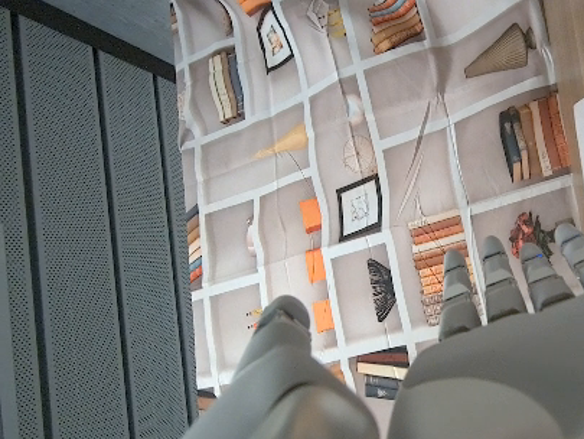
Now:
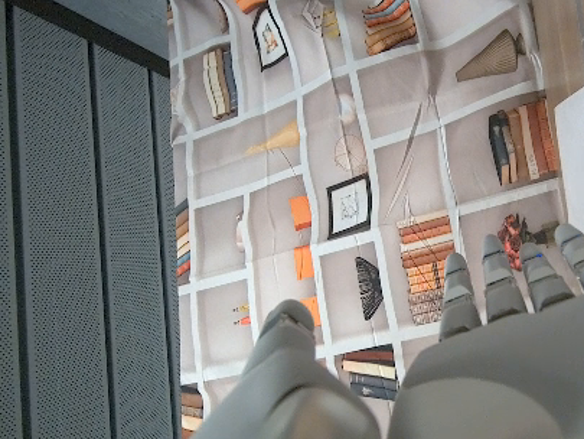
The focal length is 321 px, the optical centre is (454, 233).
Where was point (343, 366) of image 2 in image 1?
[358, 368]
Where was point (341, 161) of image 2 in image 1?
[349, 162]
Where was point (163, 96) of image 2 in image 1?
[170, 102]
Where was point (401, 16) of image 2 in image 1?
[407, 13]
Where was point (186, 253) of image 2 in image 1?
[198, 258]
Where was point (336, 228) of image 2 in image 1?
[347, 230]
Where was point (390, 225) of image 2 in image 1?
[401, 227]
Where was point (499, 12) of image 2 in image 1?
[508, 5]
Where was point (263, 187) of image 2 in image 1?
[272, 190]
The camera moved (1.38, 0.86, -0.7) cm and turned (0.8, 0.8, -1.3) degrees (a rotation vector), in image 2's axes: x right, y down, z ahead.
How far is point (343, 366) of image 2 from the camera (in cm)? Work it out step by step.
Match in image 1: (358, 368)
Lens distortion: small, but non-square pixels can throw off triangulation
Estimated depth ~ 61.5 cm
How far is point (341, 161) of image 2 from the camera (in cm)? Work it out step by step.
Match in image 1: (349, 162)
Lens distortion: small
With the camera's turn undone = (349, 162) rotated by (-0.8, -0.8, 1.3) degrees = (346, 164)
Parallax in x = 346 - 341 = 5 px, too small to triangulate
Estimated depth ~ 65.8 cm
